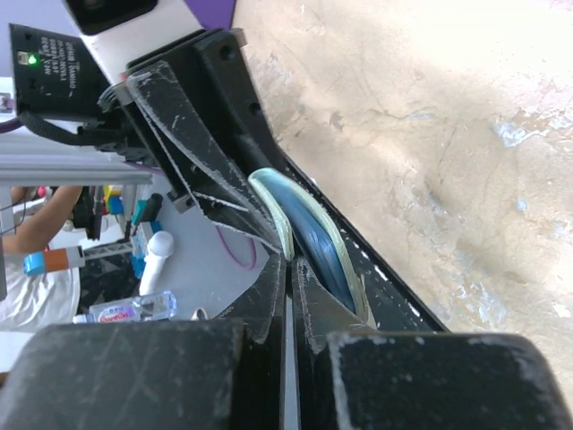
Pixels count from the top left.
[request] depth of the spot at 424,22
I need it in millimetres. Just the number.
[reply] 268
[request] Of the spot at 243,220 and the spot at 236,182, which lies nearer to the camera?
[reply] spot at 236,182
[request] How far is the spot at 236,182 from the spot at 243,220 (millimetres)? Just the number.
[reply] 35
